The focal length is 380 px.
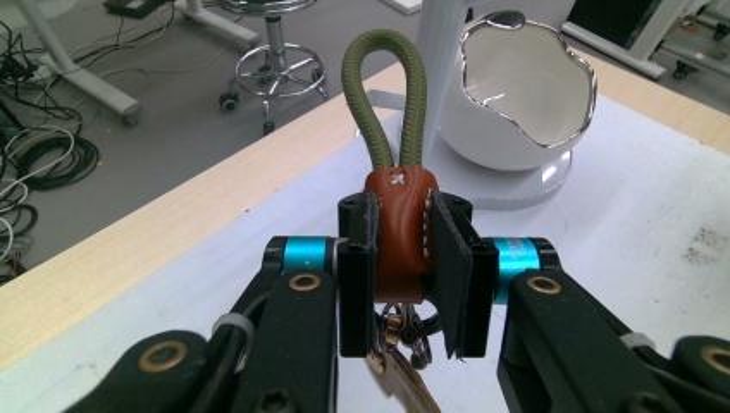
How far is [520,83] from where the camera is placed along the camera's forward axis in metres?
0.345

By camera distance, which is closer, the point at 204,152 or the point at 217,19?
the point at 204,152

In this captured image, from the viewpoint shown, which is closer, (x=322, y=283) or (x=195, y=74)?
(x=322, y=283)

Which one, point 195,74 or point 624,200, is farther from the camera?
point 195,74

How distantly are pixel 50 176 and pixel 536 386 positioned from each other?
1440 mm

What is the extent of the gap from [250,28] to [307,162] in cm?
155.6

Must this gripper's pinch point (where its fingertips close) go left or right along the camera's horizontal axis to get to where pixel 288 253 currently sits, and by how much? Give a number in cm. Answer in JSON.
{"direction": "left", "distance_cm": 2.7}

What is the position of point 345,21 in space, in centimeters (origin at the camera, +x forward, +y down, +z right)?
(176.2, -87.6, -9.6)

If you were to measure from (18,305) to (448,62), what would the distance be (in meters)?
0.338

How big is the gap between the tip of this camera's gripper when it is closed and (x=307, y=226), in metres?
0.201

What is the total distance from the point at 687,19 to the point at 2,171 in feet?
9.790

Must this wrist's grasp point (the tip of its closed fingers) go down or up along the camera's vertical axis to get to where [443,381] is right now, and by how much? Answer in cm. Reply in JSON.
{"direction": "down", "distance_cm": 10.5}

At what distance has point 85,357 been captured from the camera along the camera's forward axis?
237 mm

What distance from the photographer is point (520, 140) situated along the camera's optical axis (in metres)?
0.274

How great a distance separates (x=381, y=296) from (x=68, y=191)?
4.410 feet

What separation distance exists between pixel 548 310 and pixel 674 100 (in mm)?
568

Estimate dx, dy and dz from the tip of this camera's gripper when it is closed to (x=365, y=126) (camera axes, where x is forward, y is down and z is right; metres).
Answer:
(0.001, -0.032, -0.009)

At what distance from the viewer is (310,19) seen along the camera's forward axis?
5.776 feet

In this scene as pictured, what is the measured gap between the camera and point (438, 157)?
342 millimetres

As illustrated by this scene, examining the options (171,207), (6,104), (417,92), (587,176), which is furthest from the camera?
(6,104)

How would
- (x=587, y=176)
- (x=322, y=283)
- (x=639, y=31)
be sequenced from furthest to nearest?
(x=639, y=31) > (x=587, y=176) > (x=322, y=283)

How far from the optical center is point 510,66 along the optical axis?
33.7 centimetres

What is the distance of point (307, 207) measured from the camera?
31.8cm

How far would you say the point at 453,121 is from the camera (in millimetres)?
292

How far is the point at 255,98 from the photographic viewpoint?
4.550ft

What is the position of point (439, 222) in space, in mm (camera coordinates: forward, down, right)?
(86, 4, 17)

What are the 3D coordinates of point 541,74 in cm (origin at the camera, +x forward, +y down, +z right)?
(33.5, -11.9, 15.9)
